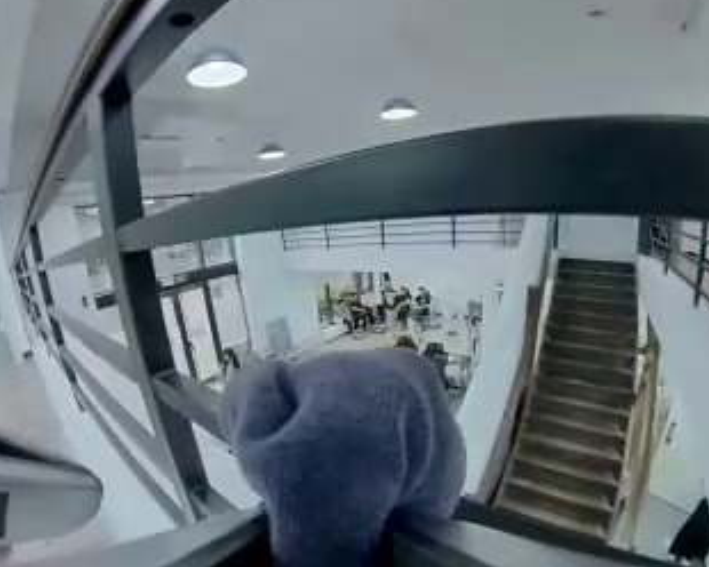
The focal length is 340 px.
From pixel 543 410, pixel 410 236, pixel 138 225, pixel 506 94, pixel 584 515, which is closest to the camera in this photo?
pixel 138 225

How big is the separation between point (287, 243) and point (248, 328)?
2.487 m

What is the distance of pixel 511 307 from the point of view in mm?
3230

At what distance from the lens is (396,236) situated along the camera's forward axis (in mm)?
7287

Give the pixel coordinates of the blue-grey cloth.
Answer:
(341,449)

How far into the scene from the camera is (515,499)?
3112mm

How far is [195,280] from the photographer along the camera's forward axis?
24.620ft

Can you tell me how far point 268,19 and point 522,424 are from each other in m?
5.918

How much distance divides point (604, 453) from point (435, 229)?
15.930 feet

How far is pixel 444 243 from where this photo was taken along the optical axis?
22.014ft

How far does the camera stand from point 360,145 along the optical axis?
24.204 ft

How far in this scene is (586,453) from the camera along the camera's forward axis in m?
3.154

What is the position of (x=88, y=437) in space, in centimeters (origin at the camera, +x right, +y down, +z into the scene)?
(-109.8, 60.6, 108.7)

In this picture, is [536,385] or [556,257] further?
[556,257]

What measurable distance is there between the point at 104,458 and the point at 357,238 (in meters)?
7.146

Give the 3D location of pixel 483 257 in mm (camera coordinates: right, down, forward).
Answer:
(2356, -512, 6232)

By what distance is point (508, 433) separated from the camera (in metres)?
3.532

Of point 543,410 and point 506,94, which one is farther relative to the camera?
point 506,94
